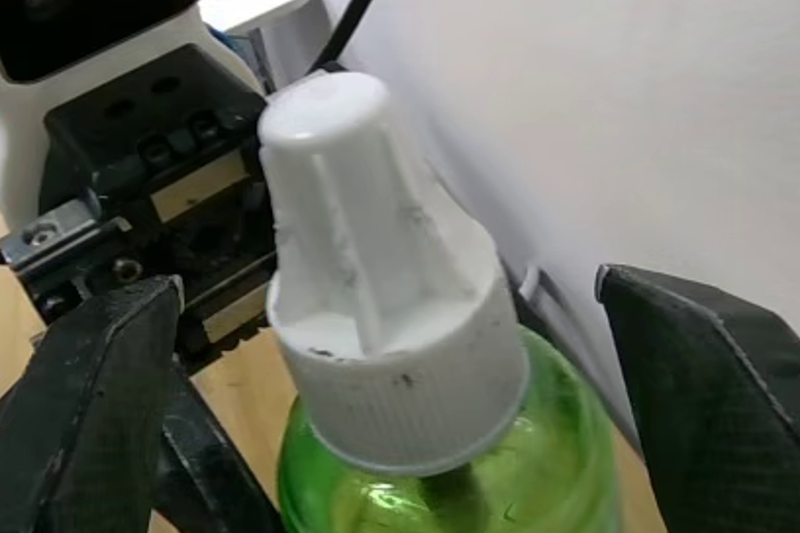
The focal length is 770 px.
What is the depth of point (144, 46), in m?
0.14
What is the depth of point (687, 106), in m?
0.26
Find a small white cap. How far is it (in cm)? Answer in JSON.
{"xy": [391, 314], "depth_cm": 8.4}
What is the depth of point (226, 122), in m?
0.14
